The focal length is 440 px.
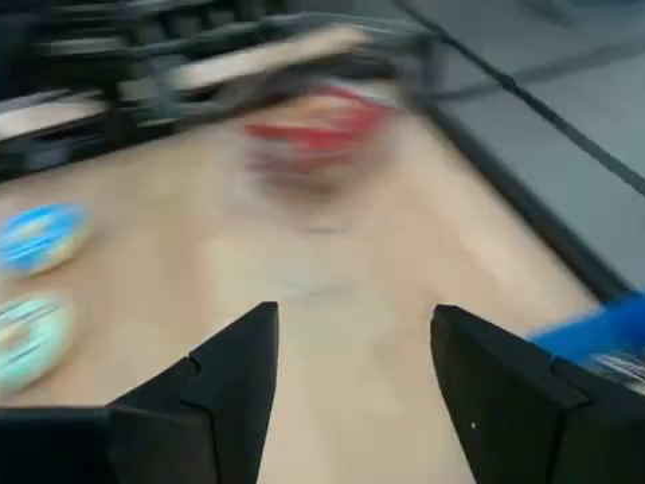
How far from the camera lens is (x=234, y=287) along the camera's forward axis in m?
0.388

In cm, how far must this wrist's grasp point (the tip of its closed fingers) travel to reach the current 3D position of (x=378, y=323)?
25.1

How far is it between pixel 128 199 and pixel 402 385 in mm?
359

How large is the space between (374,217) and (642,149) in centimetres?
183.4

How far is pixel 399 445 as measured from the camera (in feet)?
0.954

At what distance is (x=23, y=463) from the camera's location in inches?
1.35

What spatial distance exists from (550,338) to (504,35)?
267.7cm

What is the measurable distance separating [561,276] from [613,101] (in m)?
2.070

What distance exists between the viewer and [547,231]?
38.9cm

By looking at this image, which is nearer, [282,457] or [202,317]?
[282,457]

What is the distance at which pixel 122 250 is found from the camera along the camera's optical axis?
1.413 feet

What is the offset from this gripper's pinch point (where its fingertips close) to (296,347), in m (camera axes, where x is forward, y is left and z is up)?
(0.236, 0.029, -0.066)

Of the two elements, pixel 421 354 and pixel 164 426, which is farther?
pixel 421 354

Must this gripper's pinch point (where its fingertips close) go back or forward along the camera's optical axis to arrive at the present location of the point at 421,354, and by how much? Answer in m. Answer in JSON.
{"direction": "forward", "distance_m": 0.222}

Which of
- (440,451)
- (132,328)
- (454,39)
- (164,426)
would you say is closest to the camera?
(164,426)

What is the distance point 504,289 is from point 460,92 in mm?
2000

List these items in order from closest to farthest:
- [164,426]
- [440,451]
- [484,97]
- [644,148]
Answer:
1. [164,426]
2. [440,451]
3. [644,148]
4. [484,97]

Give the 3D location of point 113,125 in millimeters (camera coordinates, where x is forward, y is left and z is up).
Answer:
(540, 267, 149)

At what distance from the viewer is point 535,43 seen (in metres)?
2.384

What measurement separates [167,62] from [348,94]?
0.288 meters

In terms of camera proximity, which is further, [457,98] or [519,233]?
[457,98]

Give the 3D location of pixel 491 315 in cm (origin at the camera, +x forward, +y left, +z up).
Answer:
(34.6, -13.5, -5.9)

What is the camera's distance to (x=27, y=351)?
333 mm

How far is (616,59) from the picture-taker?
86.26 inches

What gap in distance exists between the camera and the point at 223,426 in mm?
62

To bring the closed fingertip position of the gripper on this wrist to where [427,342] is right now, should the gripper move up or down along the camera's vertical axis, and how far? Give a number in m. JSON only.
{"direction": "down", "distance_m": 0.059}

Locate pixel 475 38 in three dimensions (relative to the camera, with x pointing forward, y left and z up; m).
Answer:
(2.483, -0.877, 1.171)
